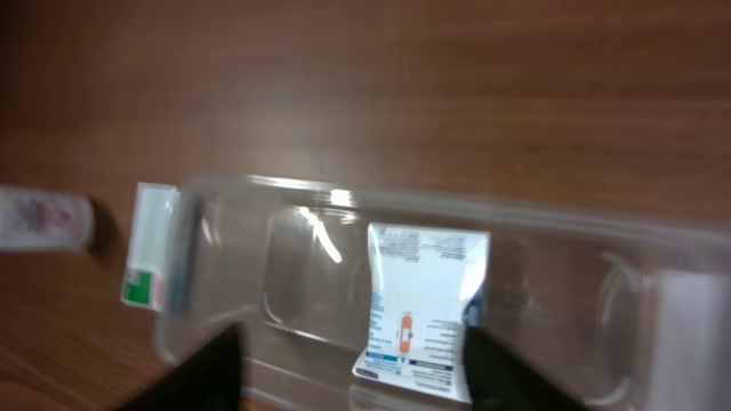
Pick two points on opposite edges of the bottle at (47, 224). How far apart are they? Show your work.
Physical size ≈ 6.2 cm
Opposite edges: (47, 192), (47, 250)
Apparent size = 250 - 192 = 58 px
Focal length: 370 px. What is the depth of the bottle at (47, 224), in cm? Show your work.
Depth = focal length × physical size / apparent size = 370 × 6.2 / 58 = 39.6 cm
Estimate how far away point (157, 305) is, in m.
0.370
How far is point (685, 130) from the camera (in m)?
0.234
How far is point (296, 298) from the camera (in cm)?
31.8
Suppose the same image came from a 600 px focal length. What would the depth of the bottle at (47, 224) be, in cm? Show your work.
Depth = focal length × physical size / apparent size = 600 × 6.2 / 58 = 64.1 cm
